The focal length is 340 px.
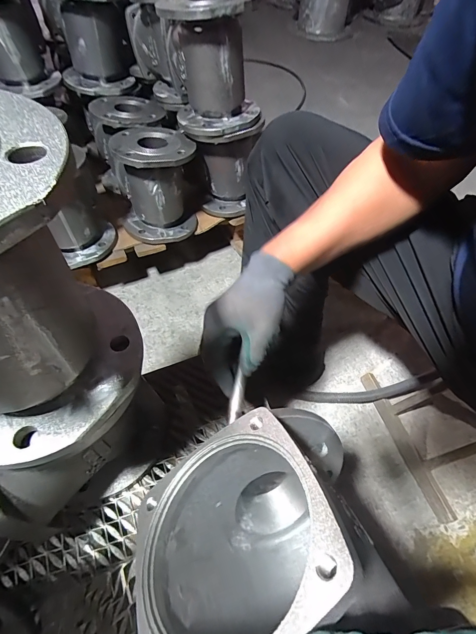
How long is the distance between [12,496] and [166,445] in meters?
0.20

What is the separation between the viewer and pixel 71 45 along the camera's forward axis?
722 mm

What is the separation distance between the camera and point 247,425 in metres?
0.29

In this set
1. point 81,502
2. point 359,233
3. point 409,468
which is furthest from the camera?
point 409,468

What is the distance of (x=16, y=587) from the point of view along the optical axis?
0.38m

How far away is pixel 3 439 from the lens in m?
0.26

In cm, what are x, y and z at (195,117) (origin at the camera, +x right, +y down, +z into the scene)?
(-9.2, -43.2, 72.8)

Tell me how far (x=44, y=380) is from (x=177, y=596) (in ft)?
0.62

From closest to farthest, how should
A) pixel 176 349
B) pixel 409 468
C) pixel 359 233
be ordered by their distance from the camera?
1. pixel 359 233
2. pixel 409 468
3. pixel 176 349

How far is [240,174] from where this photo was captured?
0.82 meters

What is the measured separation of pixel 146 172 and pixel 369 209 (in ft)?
1.66

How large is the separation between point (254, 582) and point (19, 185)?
372 mm

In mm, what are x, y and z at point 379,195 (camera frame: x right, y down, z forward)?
(156, -134, 372)

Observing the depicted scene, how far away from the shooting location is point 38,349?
0.731ft

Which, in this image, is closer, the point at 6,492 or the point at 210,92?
the point at 6,492

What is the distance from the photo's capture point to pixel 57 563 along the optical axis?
0.39 metres

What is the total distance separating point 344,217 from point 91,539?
0.48 metres

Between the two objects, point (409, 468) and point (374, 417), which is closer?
point (409, 468)

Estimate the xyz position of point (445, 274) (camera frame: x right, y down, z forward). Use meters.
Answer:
(0.258, -0.053, 0.417)

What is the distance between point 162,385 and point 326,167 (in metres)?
0.40

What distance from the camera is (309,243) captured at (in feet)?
1.25

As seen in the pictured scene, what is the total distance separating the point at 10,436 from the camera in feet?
0.87

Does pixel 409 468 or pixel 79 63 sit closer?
pixel 409 468
